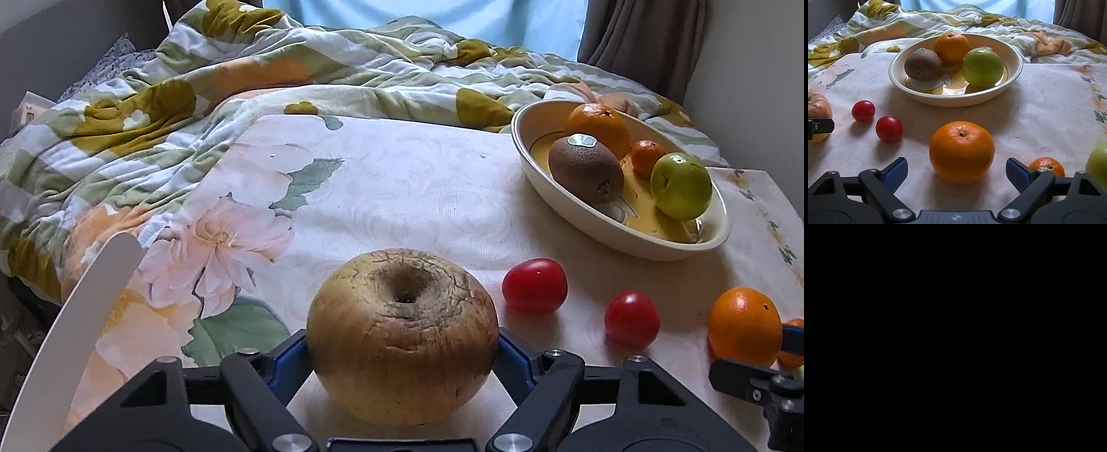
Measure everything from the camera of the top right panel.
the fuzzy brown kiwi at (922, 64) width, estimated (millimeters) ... 53
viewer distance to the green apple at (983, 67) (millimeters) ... 223
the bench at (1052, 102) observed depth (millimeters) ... 229
